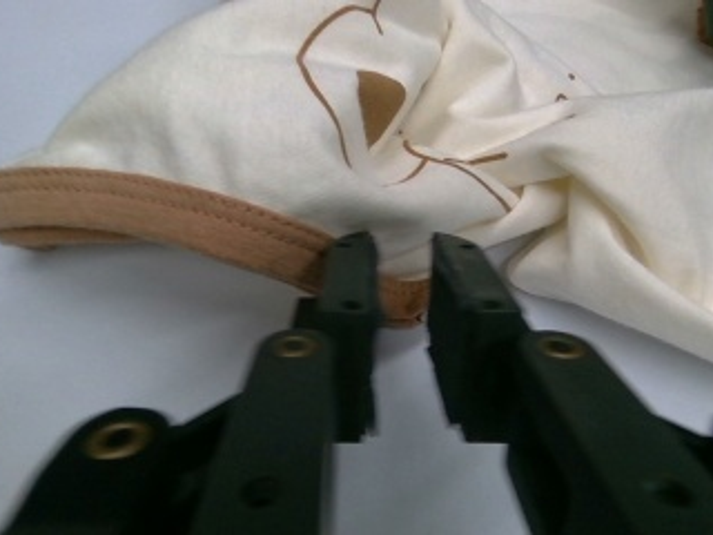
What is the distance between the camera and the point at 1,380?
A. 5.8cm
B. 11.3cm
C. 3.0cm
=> B
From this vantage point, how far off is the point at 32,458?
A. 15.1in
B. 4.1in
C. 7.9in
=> B
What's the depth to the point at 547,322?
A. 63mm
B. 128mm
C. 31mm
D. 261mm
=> B
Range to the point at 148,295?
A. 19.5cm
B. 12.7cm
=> B
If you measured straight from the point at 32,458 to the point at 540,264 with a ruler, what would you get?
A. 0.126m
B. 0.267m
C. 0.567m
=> A
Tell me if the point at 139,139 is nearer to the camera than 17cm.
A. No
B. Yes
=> B
